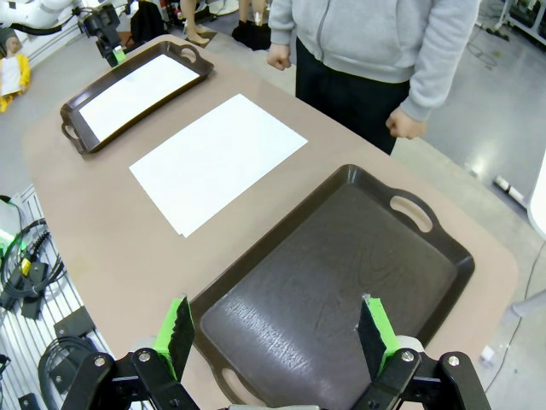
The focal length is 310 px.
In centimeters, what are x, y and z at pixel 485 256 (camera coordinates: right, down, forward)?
(37.3, 7.9, 45.4)

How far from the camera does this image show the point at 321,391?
1.216 ft

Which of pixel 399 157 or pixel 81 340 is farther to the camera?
pixel 399 157

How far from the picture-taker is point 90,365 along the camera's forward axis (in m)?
0.079

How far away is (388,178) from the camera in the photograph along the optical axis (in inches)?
21.25

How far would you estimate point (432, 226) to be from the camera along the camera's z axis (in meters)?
0.479

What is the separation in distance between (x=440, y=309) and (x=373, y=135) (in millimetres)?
566

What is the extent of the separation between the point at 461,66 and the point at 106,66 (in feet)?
10.580

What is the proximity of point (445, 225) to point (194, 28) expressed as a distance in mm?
2408

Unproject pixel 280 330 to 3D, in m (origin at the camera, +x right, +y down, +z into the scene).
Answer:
(0.009, 0.169, 0.417)

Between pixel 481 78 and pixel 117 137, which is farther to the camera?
pixel 481 78

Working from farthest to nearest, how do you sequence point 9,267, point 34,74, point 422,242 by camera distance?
point 34,74
point 9,267
point 422,242

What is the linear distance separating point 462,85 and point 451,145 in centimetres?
79.6

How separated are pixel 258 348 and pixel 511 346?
1.477 m

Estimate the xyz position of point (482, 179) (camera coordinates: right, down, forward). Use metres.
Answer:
(1.287, -0.197, 1.601)

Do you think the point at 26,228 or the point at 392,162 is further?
the point at 26,228

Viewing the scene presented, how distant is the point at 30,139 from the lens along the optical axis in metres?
0.677

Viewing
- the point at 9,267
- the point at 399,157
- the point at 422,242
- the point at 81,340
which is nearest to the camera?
the point at 422,242

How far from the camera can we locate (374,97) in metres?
0.720

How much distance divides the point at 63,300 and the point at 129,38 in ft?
9.150

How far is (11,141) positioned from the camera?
1974mm

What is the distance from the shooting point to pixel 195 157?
58.9 centimetres

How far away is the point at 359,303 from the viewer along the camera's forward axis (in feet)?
1.407
